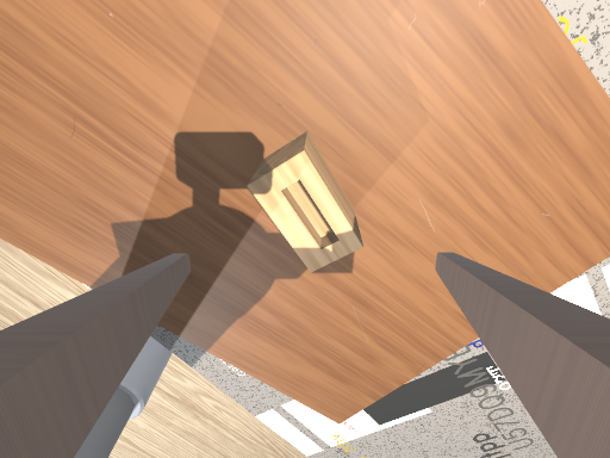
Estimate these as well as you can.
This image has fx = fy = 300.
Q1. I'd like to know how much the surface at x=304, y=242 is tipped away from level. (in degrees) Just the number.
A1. 0

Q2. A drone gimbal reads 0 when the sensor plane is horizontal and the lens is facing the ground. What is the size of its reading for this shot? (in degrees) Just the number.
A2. 28

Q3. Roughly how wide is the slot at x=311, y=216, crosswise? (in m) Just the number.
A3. 0.013

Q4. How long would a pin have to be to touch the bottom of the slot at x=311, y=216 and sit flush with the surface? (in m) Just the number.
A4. 0.016

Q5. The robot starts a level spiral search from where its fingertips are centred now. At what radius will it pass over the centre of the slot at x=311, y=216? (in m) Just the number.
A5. 0.014

